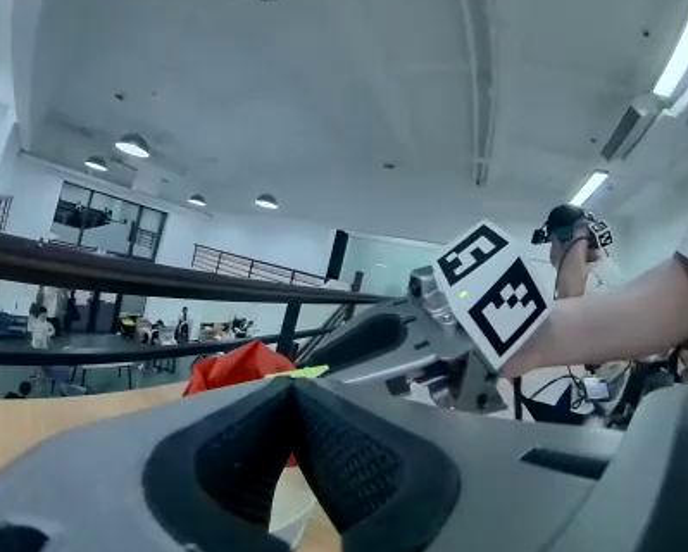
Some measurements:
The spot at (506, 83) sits 2.3 metres from the camera.
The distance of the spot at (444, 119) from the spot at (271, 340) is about 3.8 metres.
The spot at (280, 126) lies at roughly 3.8 metres from the camera.
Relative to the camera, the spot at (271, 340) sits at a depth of 1.1 metres.
